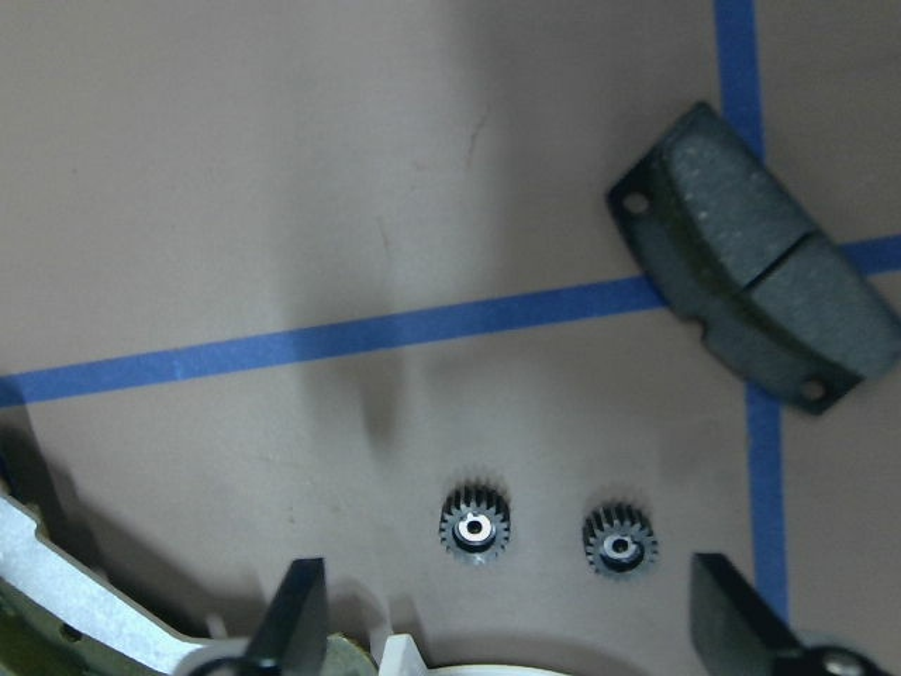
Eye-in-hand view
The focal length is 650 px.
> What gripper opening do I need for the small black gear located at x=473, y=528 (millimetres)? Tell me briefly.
Something like 22 mm.
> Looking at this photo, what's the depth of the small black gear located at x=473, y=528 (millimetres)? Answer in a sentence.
The small black gear located at x=473, y=528 sits about 204 mm away.
